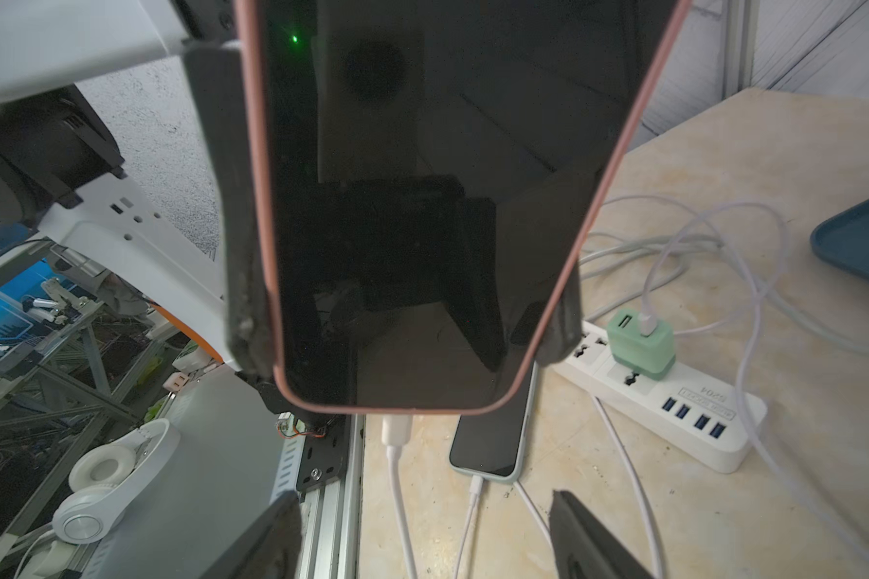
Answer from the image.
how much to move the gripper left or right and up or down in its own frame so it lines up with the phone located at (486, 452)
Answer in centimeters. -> Move the gripper 5.4 cm to the right and 16.7 cm down.
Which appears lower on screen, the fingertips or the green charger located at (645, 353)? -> In the frame, the fingertips appear lower than the green charger located at (645, 353).
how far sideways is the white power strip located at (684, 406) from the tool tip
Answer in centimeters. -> From here, 18.7 cm to the right.
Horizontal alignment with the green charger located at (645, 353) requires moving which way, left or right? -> Right, that's it.
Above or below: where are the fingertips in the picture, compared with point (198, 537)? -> In the picture, the fingertips are above point (198, 537).
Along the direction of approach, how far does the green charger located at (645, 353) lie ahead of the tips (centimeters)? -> Estimated 14.3 cm.
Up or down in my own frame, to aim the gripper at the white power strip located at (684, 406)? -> Shift down.
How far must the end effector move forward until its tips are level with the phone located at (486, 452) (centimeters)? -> Estimated 15.9 cm.
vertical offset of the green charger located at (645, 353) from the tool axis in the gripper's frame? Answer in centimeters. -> It's 5.0 cm down in the gripper's frame.
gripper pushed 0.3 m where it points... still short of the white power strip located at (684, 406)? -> no
